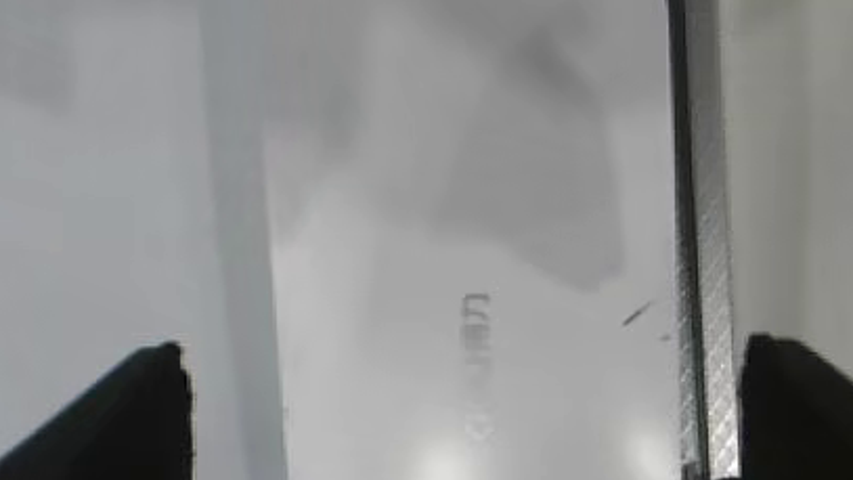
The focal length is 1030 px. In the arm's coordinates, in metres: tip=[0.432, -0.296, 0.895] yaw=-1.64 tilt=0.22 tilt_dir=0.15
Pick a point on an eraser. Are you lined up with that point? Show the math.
Eraser: at (466, 336)
Where the gripper would land: (466, 319)
Offset right in the image ~ 0.000 m
Offset up in the image ~ -0.003 m
Image right, in the arm's axes = (cos(yaw), sin(yaw)) = (cos(-1.64), sin(-1.64)) = (-0.069, -0.998)
Image up, in the arm's axes = (-sin(yaw), cos(yaw)) = (0.998, -0.069)
Move = offset right * image right + offset up * image up = 0.000 * (-0.069, -0.998) + (-0.003) * (0.998, -0.069) = (-0.003, 0.000) m
Target = tip + move = (0.432, -0.296) + (-0.003, 0.000) = (0.429, -0.296) m
Length of the move = sqrt((-0.003)**2 + 0.000**2) = 0.003 m
Lined up (within 0.02 m)? 0.003 < 0.02, so yes
